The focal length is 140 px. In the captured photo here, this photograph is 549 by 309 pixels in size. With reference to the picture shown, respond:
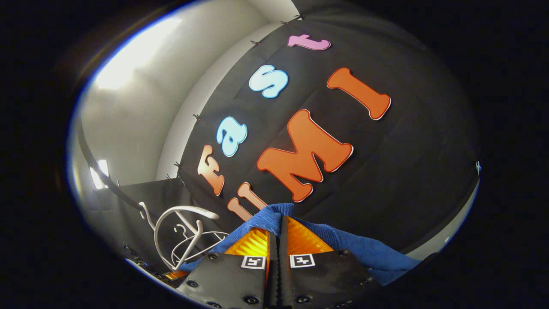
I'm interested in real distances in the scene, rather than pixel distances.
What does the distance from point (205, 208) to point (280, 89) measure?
1.01m

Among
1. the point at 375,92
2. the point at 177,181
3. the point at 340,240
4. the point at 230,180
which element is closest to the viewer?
the point at 340,240

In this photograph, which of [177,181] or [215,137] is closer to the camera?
[215,137]

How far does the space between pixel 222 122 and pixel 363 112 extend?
2.731ft

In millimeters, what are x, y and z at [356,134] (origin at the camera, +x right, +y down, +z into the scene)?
(340, -115, 501)

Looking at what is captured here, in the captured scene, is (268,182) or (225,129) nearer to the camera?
(268,182)

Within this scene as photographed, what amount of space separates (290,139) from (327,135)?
0.17 m

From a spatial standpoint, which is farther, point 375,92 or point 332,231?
point 375,92

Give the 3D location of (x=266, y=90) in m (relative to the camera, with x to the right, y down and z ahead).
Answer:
(-0.049, -0.429, 0.686)

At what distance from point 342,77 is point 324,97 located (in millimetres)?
164

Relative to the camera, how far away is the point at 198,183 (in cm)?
91.7

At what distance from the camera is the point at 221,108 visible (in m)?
0.87

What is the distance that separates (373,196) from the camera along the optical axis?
0.48 meters

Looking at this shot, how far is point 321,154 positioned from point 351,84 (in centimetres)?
41.3

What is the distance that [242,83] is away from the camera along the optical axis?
783mm

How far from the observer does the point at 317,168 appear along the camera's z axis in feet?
1.89

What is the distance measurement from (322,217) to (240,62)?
130.3 centimetres

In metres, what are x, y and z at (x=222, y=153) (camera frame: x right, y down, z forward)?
(-0.344, -0.030, 0.837)

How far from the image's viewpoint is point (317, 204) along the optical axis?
22.86 inches

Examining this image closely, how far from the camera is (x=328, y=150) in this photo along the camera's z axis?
55.4 centimetres

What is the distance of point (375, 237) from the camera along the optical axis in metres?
0.47

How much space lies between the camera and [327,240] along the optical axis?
107mm

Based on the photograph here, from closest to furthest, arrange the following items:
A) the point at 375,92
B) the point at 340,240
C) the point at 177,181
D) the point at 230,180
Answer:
the point at 340,240
the point at 375,92
the point at 230,180
the point at 177,181
